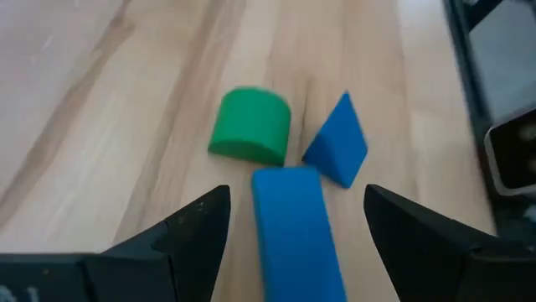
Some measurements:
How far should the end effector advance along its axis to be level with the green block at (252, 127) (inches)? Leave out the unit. 0.9
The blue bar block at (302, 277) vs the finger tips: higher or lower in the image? lower
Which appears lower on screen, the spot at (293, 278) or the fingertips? the spot at (293, 278)
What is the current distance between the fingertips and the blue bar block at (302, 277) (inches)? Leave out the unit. 1.1
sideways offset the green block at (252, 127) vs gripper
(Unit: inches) left: 0.7
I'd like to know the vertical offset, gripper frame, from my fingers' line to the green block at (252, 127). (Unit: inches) up: 1.0
